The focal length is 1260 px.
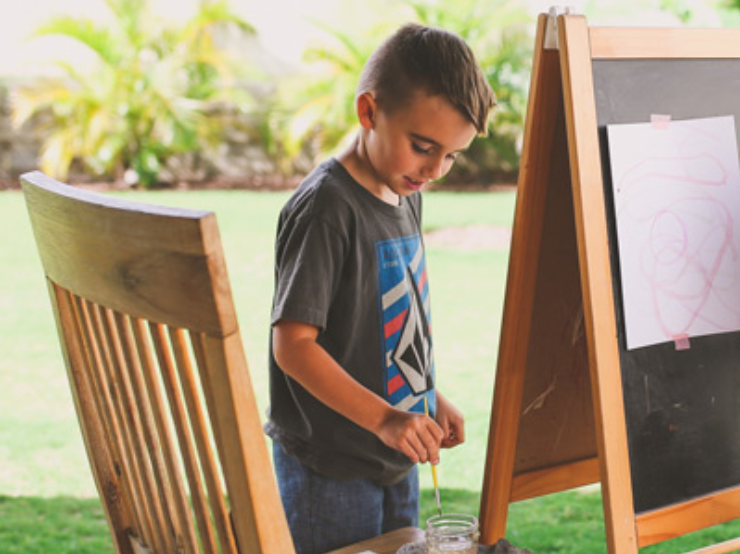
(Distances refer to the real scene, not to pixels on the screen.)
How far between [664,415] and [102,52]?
10.6m

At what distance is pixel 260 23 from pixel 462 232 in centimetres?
471

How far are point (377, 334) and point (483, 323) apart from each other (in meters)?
5.09

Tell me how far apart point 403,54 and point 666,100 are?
478 mm

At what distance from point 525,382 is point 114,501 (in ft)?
2.54

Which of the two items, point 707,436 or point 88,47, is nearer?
point 707,436

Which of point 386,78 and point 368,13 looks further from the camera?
point 368,13

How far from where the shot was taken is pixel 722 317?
2198 mm

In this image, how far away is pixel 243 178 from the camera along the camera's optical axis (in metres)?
12.7

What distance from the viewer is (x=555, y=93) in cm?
204

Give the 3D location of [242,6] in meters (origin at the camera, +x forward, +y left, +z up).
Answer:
(13.13, 1.29, 2.77)

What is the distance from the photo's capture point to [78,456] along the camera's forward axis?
533cm

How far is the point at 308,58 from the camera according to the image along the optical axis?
12252mm

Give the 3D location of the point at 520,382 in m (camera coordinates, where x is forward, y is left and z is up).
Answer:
(2.08, -0.25, -0.18)

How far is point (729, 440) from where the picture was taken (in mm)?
2253

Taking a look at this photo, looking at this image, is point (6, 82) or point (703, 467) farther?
point (6, 82)

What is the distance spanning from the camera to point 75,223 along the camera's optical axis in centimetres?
142

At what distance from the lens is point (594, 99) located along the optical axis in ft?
6.63

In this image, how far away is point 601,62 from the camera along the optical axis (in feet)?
6.75

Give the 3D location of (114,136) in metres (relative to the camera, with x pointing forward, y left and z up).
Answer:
(11.82, 2.31, 1.29)

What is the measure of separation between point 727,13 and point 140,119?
5526 mm
